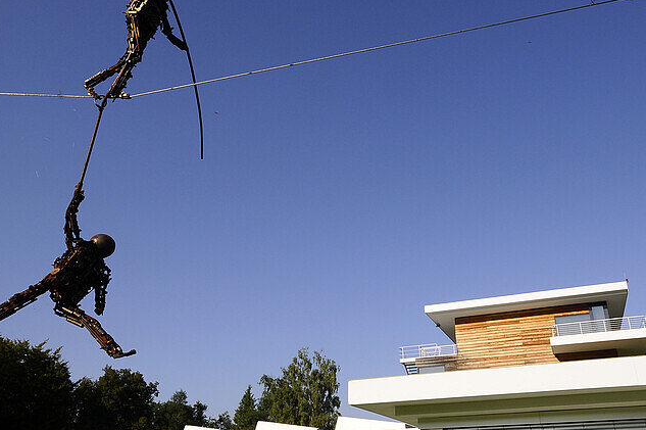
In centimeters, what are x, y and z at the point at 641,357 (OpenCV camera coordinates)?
(667, 300, 1000)

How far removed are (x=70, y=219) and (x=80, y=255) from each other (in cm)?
51

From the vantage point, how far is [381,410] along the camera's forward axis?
1347cm

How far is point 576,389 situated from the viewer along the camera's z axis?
1034 centimetres

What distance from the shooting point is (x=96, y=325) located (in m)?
5.56

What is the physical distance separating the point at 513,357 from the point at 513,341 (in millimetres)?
652

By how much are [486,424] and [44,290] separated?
1040 cm

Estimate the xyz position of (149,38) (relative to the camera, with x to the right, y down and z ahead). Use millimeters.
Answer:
(-1632, -1676, 5263)

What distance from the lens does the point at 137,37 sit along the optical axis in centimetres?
518

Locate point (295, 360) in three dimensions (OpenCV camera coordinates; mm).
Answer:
(-2634, 15305, 53712)

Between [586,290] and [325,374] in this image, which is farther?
[325,374]

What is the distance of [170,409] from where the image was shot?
7285 cm

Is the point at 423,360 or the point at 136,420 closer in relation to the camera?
the point at 423,360

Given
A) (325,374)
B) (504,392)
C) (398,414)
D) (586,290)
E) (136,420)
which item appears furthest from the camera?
(136,420)

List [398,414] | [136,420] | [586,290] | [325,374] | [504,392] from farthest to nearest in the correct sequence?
[136,420] > [325,374] > [586,290] > [398,414] > [504,392]

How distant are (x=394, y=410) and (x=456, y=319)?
861 centimetres

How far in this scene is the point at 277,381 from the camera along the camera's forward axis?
55.8 metres

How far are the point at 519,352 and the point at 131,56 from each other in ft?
59.9

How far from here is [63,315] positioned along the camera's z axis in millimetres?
5582

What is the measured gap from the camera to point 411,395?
12078 mm

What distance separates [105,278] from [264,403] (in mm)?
56437

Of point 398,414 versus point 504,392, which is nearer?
point 504,392

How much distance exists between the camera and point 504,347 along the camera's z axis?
64.3 feet
